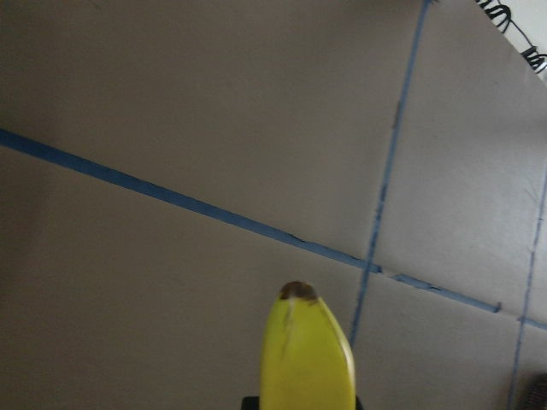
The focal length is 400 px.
Point (102, 316) — depth? 11.4 in
What's the camera's distance to point (203, 243)? 13.1 in
How far is point (169, 325) from me, looking through this camera? 12.5 in
So how far is point (220, 210) from point (102, 316)? 4.8 in
Tell me the distance from the viewpoint to point (424, 362). 20.1 in
